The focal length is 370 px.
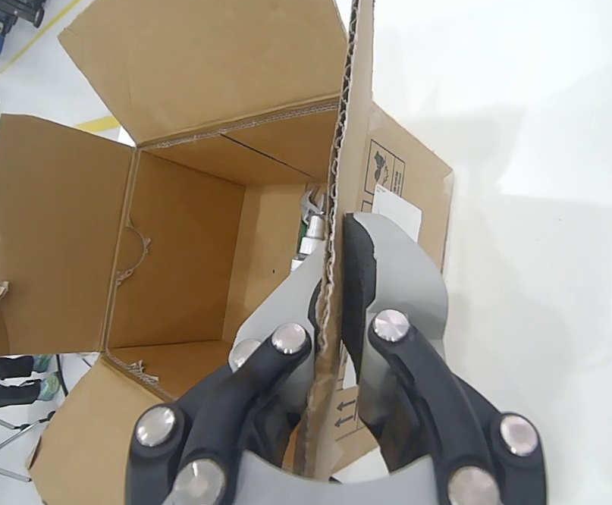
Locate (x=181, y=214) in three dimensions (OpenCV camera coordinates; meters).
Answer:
(-0.157, -0.048, 0.469)

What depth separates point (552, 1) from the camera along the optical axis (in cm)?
30.4

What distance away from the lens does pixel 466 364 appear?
31.1cm

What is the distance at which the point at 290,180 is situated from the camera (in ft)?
1.439

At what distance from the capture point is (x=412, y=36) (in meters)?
0.401

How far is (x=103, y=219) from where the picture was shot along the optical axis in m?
0.408

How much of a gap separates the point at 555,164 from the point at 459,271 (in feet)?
0.419

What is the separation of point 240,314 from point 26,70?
16.623 ft

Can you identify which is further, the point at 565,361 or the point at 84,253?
the point at 84,253

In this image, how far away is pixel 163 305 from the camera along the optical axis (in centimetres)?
45.9

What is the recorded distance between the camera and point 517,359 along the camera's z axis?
284 millimetres

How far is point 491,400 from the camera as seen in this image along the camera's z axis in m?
0.292

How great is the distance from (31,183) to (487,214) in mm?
433

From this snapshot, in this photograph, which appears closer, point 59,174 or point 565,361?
point 565,361

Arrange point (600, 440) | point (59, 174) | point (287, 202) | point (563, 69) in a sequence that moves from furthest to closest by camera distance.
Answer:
point (287, 202) → point (59, 174) → point (563, 69) → point (600, 440)

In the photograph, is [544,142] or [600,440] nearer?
[600,440]

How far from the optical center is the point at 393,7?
1.382 feet

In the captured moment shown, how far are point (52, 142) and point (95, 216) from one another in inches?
3.19

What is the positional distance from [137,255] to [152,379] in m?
0.146

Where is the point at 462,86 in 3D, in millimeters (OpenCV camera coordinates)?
(161, -174, 356)

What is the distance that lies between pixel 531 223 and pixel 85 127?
3.116 meters

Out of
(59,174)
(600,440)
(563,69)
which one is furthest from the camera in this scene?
(59,174)

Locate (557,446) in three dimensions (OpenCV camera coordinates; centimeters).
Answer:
(19.1, 15.1, 25.5)
